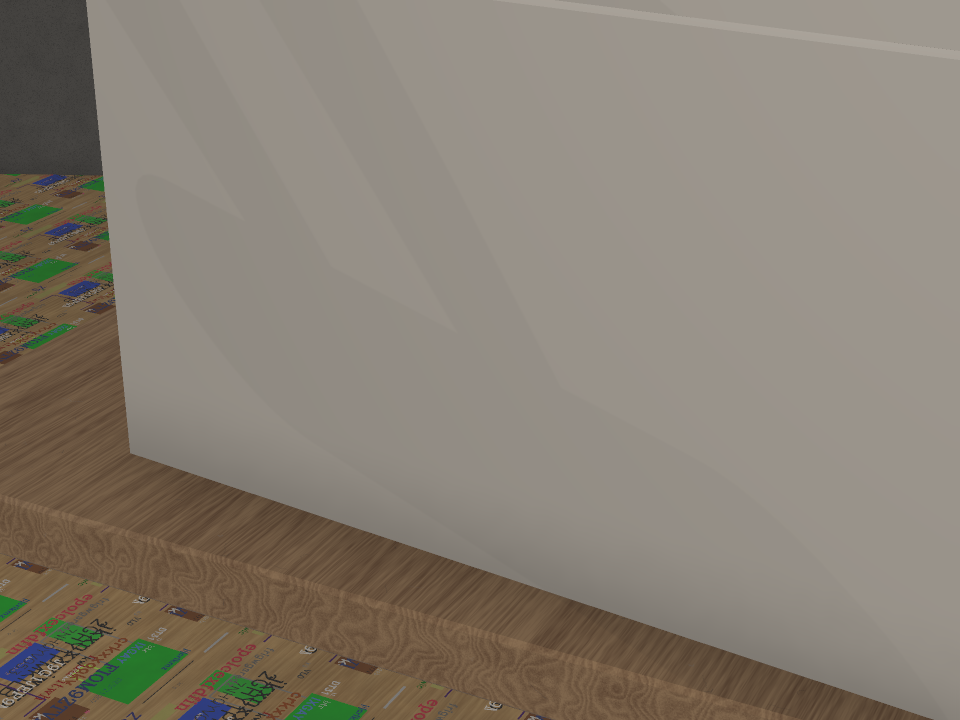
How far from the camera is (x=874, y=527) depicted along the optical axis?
54.0 centimetres

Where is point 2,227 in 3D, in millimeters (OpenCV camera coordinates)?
(-933, -259, 3247)

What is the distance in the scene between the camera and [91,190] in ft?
11.357

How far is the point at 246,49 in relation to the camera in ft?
2.026

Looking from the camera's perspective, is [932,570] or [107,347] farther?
[107,347]

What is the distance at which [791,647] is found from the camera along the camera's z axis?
57.5 cm

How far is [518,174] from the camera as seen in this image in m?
0.570

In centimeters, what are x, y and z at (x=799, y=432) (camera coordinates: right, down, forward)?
(10.5, 2.4, 54.4)

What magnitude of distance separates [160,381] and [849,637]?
0.311 meters

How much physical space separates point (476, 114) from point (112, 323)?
0.363 m

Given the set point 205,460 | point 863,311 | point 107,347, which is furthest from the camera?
point 107,347

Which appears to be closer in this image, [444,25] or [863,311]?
[863,311]

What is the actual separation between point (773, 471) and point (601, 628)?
0.095m

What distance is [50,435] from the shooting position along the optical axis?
75.1 cm

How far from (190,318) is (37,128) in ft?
9.822

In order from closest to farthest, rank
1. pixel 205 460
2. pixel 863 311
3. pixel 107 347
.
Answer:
pixel 863 311 < pixel 205 460 < pixel 107 347

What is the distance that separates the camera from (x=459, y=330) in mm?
608

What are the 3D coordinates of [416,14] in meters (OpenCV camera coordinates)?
(-0.022, -0.119, 0.570)

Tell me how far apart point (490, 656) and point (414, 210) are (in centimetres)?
16.4

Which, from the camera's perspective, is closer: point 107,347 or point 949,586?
point 949,586

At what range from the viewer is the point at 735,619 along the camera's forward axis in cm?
58.4

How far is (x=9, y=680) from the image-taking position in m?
1.842

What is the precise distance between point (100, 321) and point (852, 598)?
1.531 ft
